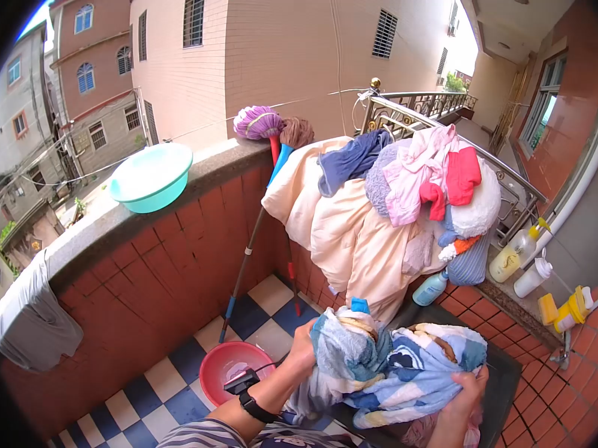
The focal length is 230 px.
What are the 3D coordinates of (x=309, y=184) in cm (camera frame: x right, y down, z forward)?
(3.7, -14.9, 85.3)

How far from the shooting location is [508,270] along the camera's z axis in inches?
18.54

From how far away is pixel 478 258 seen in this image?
19.67 inches

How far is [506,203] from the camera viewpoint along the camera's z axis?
1.260 metres

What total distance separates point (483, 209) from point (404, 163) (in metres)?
0.256

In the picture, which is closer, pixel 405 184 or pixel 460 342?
pixel 460 342

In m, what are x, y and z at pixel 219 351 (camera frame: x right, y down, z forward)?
(-0.448, 0.692, 1.063)

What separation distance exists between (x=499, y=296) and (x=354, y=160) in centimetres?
70.7

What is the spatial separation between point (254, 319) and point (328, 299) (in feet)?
1.664

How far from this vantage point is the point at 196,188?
2.563ft

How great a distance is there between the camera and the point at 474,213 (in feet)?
1.491

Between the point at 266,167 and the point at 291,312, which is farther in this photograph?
the point at 291,312

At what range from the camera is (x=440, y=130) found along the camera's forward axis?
0.570m

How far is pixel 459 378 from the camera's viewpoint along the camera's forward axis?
0.674 feet

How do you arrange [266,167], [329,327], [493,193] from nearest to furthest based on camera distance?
[329,327], [493,193], [266,167]

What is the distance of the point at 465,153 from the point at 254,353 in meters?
1.363

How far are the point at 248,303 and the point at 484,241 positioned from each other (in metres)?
1.371

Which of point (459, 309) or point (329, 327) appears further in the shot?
point (459, 309)

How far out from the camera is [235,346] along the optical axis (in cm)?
112.6

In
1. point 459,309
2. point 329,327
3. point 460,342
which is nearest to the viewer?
point 460,342

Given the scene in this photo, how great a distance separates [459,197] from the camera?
45.1cm

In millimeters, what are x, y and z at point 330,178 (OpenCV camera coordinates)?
(106, -153, 751)

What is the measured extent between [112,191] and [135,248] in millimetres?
225
